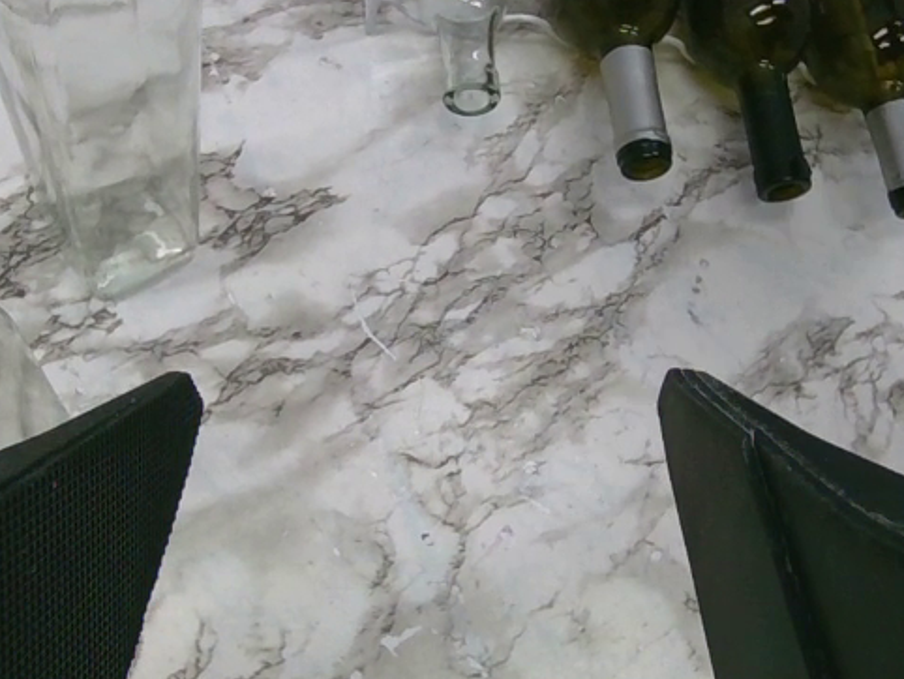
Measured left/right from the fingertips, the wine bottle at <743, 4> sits 0.170 metres to the right.
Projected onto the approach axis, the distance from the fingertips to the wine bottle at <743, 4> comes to 0.343 metres.
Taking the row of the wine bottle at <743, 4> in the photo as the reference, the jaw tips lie below it.
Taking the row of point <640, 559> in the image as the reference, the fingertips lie above it.
